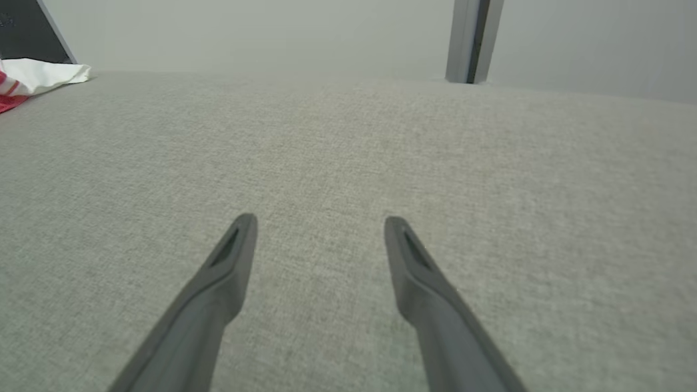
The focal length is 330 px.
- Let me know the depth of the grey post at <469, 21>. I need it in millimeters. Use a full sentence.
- The grey post at <469, 21> has a depth from the camera of 496 millimetres.
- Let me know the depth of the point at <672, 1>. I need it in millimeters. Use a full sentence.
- The point at <672, 1> has a depth from the camera of 396 millimetres.
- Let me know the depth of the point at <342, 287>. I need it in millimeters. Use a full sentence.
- The point at <342, 287> has a depth from the camera of 124 millimetres.
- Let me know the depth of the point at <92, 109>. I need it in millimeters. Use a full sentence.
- The point at <92, 109> has a depth from the camera of 286 millimetres.
